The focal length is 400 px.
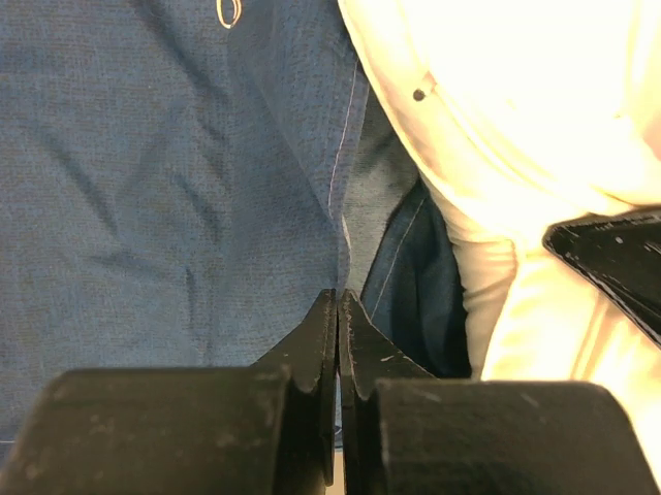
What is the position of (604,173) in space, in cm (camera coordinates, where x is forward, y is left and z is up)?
(14.4, -9.7, 2.7)

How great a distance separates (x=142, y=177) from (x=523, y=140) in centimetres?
18.9

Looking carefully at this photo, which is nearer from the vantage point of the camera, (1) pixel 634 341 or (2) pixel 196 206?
(1) pixel 634 341

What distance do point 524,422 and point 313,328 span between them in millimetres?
76

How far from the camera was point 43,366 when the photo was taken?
0.239 meters

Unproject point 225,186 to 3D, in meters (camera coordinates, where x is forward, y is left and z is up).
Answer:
(0.223, 0.061, 0.034)

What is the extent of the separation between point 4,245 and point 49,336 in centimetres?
5.7

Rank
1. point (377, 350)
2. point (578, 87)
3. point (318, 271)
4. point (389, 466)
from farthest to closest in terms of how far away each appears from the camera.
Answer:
point (318, 271) → point (578, 87) → point (377, 350) → point (389, 466)

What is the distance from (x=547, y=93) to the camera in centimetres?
13.5

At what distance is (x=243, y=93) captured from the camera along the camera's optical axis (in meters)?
0.213

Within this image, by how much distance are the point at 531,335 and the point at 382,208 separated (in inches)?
3.68

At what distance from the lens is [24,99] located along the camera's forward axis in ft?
0.685

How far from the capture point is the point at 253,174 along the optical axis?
0.718 feet

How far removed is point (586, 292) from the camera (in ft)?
0.555

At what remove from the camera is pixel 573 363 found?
17.0 cm

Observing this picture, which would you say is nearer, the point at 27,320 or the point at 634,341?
the point at 634,341

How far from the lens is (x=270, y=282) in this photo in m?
0.218

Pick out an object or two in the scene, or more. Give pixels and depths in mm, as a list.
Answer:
- pillowcase [156, 186]: 220 mm
